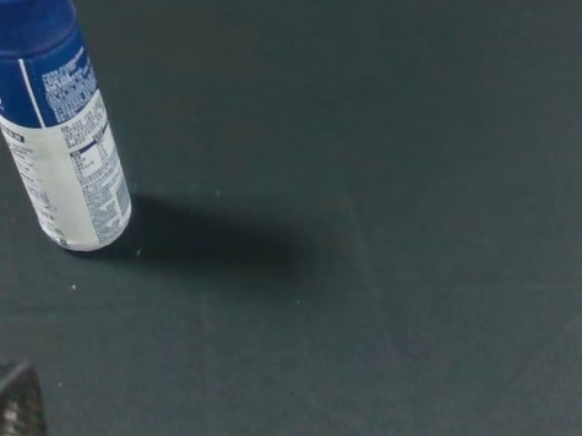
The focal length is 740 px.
> Can you estimate how far point (392, 78) is from point (119, 191) (metres)? No need to be exact.
0.22 m
> What distance separates point (128, 413) from the camera (metres)? No need to be exact.
0.38 m
> What distance separates point (371, 246) from the camera (metres)? No need to be exact.
0.44 m
> Please tell me whether point (119, 191) or point (310, 116) is farther from the camera.
point (310, 116)
